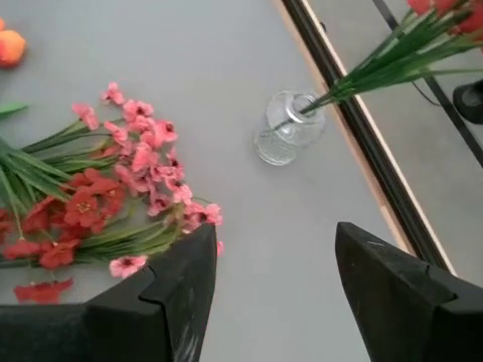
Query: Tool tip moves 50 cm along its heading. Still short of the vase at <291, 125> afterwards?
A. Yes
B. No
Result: B.
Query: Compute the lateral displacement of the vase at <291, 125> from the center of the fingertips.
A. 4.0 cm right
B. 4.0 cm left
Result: A.
